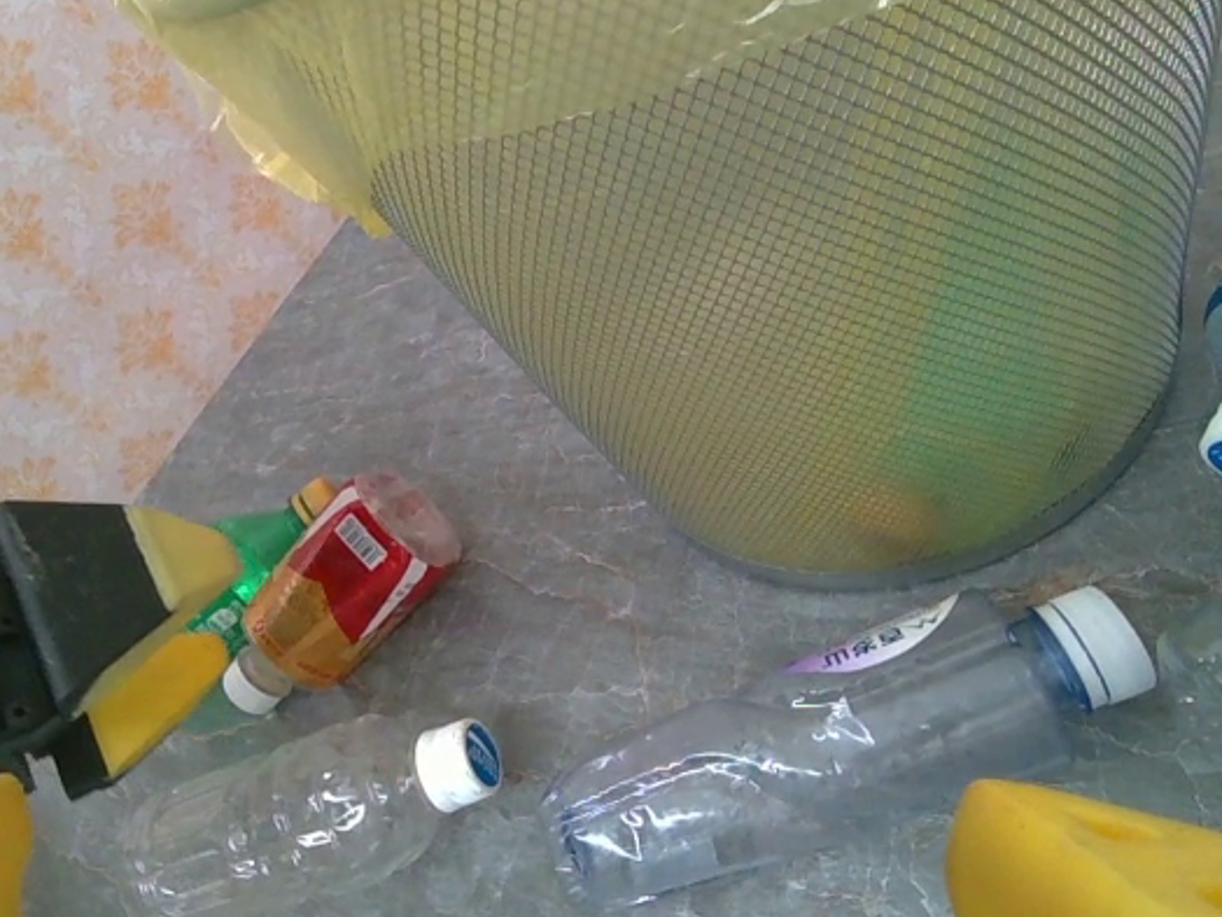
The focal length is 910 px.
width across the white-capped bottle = 7 cm
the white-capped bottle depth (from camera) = 40 cm
